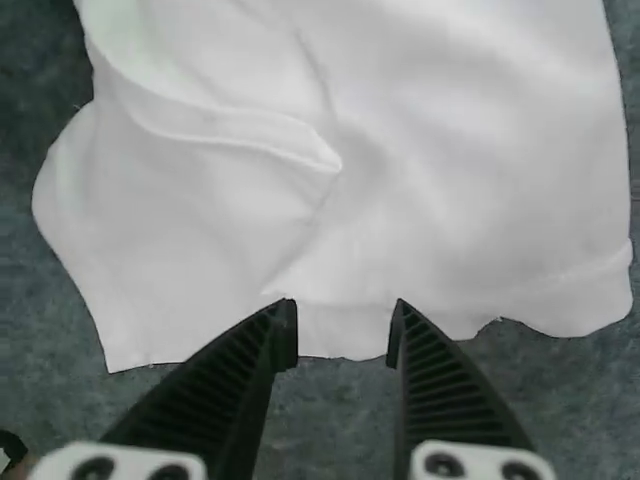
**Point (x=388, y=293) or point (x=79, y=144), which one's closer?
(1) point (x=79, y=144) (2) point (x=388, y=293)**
(1)

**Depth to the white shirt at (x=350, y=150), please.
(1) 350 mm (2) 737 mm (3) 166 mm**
(3)

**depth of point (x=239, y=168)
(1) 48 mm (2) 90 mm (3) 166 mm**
(3)

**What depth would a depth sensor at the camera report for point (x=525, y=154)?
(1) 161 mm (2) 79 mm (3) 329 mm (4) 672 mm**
(1)

